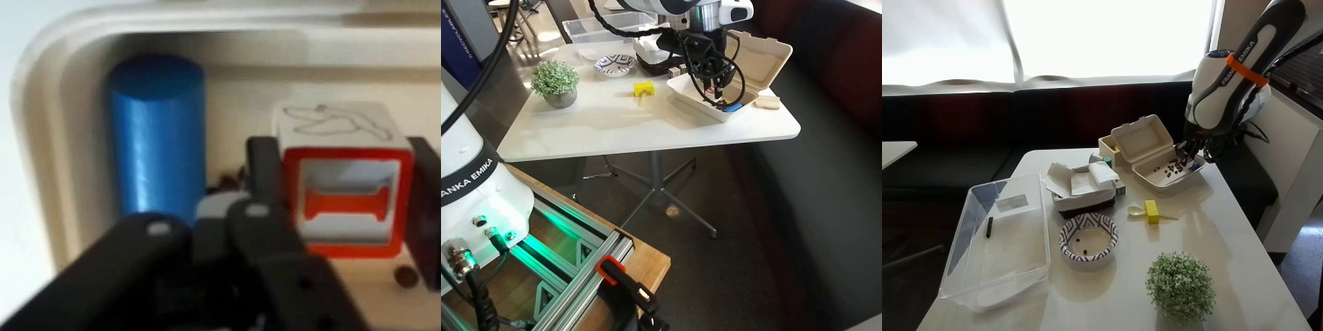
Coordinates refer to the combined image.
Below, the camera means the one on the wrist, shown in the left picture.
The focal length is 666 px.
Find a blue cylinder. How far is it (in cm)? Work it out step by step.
Position in the image: (160, 141)
Edge pixels: (110, 139), (204, 137)
Span in pixels = sqrt((204 - 110)^2 + (139 - 137)^2) = 94 px
True span: about 2.9 cm
Depth = focal length * true span / span in pixels = 666 * 2.9 / 94 = 20.5 cm
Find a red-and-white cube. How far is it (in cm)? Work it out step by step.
Position in the image: (345, 126)
Edge pixels: (344, 102), (344, 258)
Span in pixels = 258 - 102 = 156 px
True span: about 4.0 cm
Depth = focal length * true span / span in pixels = 666 * 4.0 / 156 = 17.1 cm
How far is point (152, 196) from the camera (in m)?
0.208
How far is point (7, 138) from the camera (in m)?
0.239
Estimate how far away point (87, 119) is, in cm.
19.4
